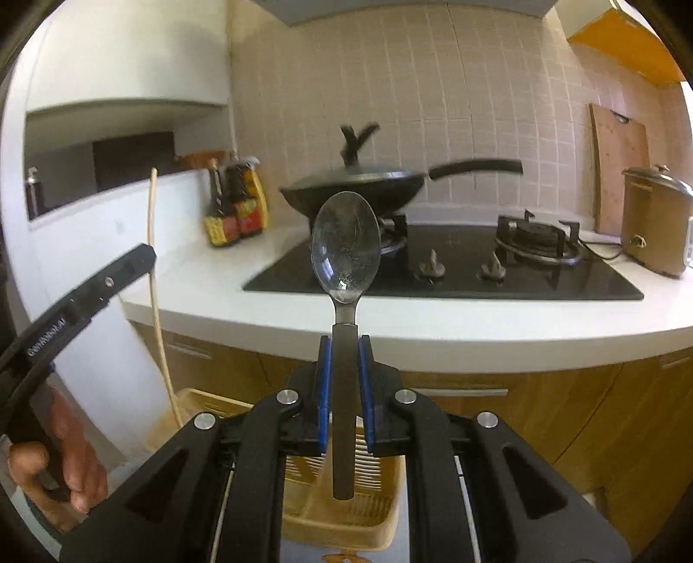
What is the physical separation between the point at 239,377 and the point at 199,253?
0.476 m

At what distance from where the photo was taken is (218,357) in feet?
1.342

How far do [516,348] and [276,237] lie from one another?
2.348 ft

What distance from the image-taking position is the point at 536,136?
558 mm

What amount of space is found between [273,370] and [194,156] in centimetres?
73.8

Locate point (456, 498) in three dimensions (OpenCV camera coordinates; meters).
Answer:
(0.024, 0.046, 0.039)

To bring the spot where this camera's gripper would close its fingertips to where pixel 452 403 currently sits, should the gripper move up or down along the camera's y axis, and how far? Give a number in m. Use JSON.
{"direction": "down", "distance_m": 0.121}

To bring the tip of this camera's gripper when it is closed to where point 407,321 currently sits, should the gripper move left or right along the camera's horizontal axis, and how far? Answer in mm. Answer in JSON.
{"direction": "right", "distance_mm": 69}

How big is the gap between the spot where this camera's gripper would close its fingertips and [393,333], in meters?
0.150

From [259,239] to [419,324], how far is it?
64.5cm

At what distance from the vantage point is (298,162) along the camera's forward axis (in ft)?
2.686

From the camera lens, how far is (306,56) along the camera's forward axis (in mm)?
650

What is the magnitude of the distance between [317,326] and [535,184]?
0.778 metres

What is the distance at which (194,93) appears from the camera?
60.1 centimetres

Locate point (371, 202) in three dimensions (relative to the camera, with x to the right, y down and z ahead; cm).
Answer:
(5.0, -14.0, 45.4)

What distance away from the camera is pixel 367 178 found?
0.407 metres

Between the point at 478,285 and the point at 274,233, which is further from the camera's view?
the point at 274,233

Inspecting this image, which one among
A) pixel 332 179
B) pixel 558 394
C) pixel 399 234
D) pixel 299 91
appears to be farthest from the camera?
pixel 299 91

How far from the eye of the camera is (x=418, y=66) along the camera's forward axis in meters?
0.583

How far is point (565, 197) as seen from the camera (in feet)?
1.951

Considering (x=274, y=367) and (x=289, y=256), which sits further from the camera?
(x=289, y=256)

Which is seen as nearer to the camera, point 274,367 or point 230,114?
point 274,367

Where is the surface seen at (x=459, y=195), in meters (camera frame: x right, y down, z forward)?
(0.348, -0.259, 0.717)

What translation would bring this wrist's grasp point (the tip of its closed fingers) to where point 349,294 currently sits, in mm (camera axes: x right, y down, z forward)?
(2, -30, 2)

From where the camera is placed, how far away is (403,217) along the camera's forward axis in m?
0.534

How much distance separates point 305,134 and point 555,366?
881 millimetres

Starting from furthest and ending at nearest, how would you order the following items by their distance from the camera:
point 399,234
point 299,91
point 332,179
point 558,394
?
point 299,91
point 399,234
point 332,179
point 558,394
